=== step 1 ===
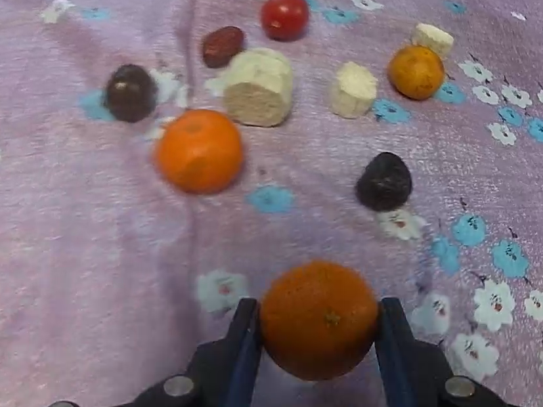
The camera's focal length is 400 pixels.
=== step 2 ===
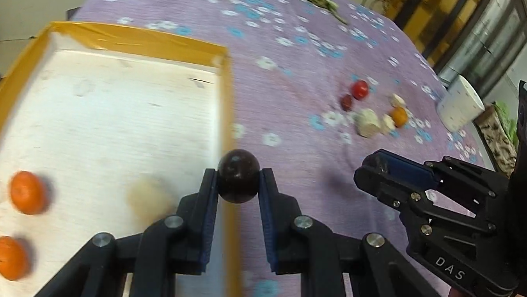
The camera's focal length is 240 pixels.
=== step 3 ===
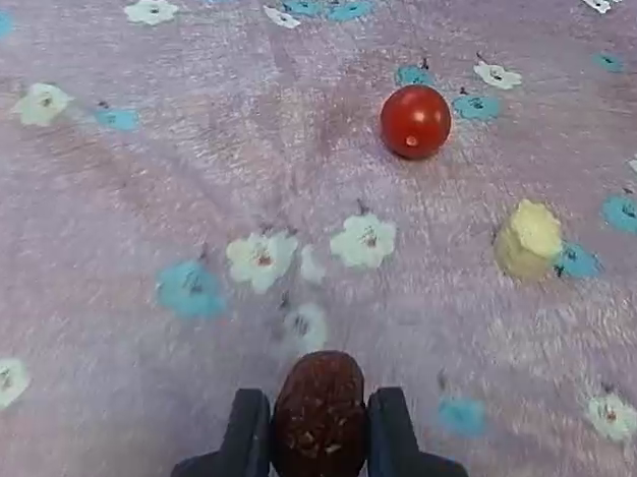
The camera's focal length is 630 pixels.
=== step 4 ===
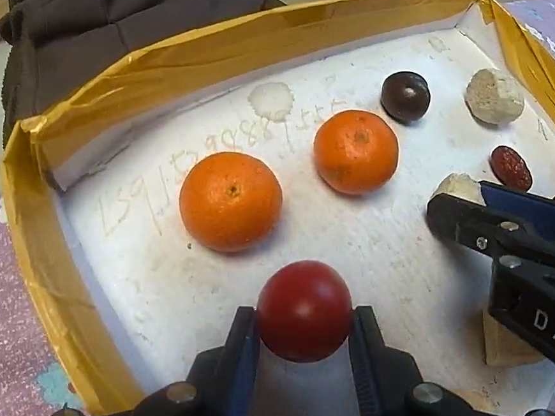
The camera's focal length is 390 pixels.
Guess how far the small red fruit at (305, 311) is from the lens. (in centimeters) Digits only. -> 10.6
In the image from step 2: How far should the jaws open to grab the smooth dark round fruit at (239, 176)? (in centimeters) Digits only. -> 2.1
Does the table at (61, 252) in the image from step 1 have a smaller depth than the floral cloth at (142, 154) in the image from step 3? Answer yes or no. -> yes
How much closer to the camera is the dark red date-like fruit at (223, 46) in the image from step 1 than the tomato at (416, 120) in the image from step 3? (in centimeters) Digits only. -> 4.3
